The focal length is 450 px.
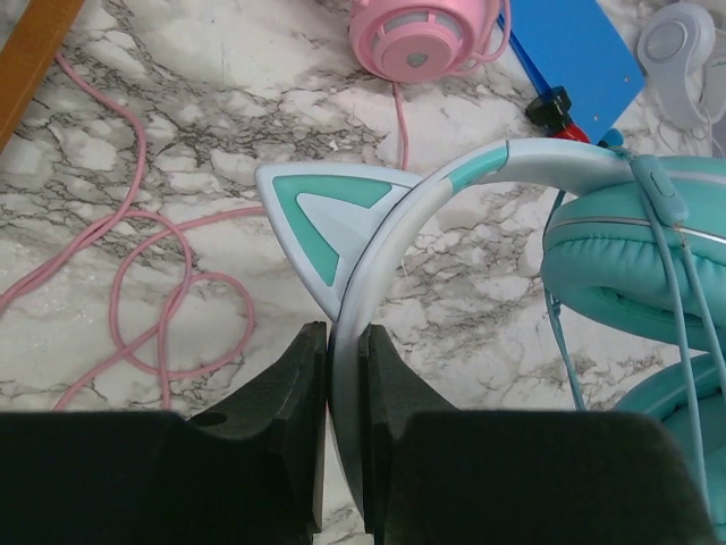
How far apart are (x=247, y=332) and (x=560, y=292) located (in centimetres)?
22.5

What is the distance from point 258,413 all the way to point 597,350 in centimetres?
54.1

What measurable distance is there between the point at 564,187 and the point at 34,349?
303 mm

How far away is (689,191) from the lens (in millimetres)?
141

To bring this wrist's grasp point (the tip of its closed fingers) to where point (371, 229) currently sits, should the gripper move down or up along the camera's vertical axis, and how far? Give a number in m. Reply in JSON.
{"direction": "up", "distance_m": 0.034}

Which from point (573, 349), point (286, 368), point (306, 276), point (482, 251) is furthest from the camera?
point (573, 349)

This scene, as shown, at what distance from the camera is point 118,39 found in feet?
0.973

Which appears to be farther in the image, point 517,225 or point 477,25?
point 517,225

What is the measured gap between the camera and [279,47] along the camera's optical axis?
0.352 meters

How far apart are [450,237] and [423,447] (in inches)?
15.93

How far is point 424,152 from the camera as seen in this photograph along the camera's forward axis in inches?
16.38

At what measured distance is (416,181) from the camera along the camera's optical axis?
0.141 meters

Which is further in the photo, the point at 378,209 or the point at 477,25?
the point at 477,25

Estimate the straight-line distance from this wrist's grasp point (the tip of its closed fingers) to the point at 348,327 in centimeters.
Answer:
1.8

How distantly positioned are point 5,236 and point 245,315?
5.97 inches

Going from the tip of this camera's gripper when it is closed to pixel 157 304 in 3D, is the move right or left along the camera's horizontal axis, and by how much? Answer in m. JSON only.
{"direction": "left", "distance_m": 0.135}

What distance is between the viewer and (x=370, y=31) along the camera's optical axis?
1.073 ft

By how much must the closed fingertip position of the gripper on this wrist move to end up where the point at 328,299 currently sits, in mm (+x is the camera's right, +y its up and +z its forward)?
(-5, 13, -16)

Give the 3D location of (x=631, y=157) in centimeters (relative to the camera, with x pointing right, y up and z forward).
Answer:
(9.0, 4.1, 14.9)

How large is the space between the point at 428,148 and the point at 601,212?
0.942 ft

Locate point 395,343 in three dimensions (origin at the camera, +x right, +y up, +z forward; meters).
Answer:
(0.025, -0.057, 0.390)

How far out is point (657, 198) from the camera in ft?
0.453

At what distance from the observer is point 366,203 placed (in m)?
0.138

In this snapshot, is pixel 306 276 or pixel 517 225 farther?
pixel 517 225

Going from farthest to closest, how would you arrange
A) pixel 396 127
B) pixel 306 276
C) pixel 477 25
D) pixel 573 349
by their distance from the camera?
1. pixel 573 349
2. pixel 396 127
3. pixel 477 25
4. pixel 306 276

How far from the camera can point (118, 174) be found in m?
0.292

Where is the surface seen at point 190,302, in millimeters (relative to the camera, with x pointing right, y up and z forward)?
(-124, -17, 310)
